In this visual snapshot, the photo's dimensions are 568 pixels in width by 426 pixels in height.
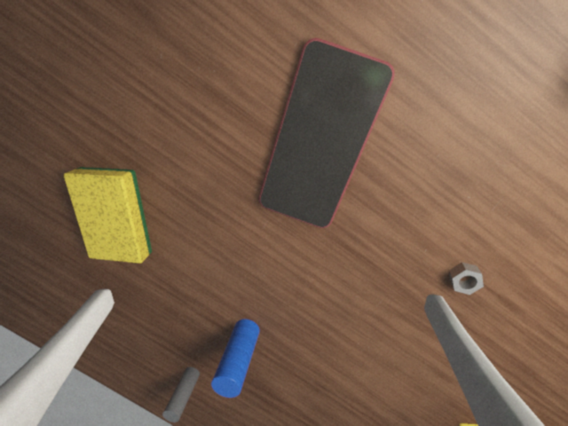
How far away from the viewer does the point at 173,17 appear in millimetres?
276

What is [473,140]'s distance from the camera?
0.908ft

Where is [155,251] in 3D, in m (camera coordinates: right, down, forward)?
(-0.149, 0.045, 0.387)

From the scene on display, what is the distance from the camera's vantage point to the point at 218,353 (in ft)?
1.455

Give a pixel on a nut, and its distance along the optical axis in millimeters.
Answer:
[469, 283], 328 millimeters

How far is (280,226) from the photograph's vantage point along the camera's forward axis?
34.4cm

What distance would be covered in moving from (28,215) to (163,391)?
311 millimetres

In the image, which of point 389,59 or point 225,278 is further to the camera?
point 225,278

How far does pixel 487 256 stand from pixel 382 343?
0.499ft

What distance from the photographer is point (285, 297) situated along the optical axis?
0.383 metres

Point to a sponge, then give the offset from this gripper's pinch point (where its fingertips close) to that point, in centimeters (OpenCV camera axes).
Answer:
[109, 213], offset (-17.5, -2.4, 24.9)

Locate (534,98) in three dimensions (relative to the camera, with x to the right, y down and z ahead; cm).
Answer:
(19.3, -8.8, 25.7)

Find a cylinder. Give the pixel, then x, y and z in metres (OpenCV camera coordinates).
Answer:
(235,359), at (-0.051, 0.156, 0.354)

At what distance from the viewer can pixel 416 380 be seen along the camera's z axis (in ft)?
1.322

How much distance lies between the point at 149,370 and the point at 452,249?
1.438ft

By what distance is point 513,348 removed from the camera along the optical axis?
35.9 centimetres

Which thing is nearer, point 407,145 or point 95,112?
point 407,145

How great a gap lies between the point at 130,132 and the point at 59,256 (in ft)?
0.675

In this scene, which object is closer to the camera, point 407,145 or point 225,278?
point 407,145

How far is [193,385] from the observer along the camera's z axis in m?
0.448

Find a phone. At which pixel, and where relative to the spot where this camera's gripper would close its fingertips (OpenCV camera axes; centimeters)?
(324,130), offset (3.9, -9.5, 19.1)
